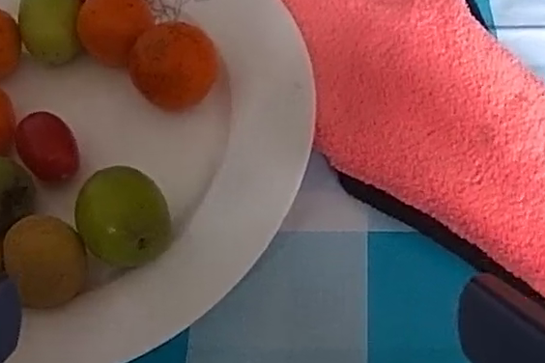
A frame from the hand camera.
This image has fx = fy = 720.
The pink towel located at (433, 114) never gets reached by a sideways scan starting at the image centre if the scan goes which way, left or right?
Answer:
left
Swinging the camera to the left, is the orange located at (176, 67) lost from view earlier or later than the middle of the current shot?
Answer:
later
